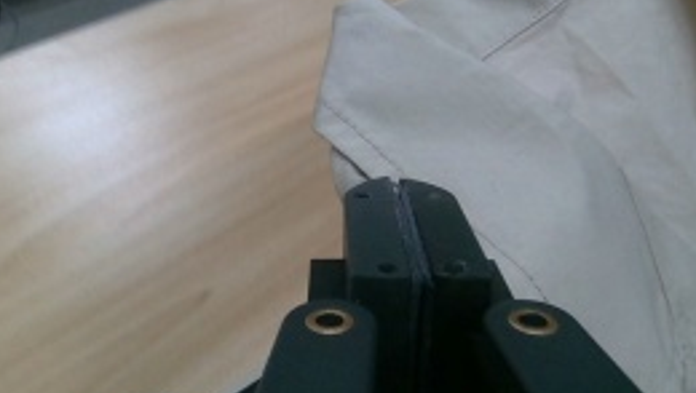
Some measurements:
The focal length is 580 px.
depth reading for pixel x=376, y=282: 3.1 inches
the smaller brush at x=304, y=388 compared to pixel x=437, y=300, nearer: not in this picture
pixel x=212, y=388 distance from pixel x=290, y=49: 7.5 inches
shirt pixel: x=582, y=97
